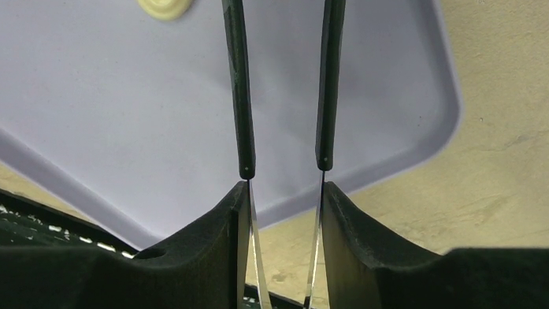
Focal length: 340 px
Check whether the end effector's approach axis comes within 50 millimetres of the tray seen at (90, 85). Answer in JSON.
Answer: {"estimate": false}
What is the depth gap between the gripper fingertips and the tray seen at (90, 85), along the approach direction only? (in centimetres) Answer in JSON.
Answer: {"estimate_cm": 4.5}
